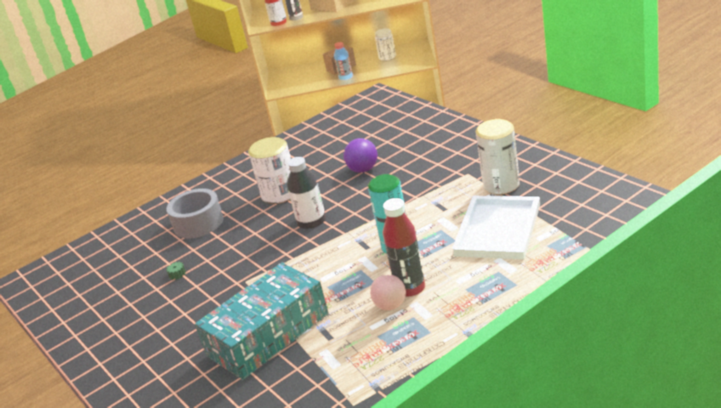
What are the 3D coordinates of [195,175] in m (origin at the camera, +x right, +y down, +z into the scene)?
(-0.620, -0.107, 3.446)

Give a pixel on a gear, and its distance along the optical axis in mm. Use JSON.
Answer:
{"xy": [176, 270], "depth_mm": 1597}

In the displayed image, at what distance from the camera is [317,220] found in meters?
1.66

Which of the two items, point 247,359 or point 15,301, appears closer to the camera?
point 247,359

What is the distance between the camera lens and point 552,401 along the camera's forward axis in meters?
1.17

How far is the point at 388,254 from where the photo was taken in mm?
1414

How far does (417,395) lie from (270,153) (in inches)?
31.33

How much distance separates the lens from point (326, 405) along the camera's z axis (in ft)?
4.19

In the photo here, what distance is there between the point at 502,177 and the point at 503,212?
2.65 inches

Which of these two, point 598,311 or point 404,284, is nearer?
point 598,311

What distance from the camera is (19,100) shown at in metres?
4.42

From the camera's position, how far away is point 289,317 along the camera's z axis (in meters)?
1.38

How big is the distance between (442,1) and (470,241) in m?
3.14

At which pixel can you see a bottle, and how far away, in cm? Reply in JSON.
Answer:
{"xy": [403, 248], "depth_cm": 139.4}

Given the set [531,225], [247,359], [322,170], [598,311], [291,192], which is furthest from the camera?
[322,170]

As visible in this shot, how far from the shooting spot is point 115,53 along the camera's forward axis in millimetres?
4715

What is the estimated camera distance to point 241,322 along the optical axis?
1.36m

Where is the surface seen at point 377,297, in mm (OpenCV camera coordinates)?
(27, 142, 1397)

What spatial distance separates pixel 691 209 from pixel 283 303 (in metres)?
0.60
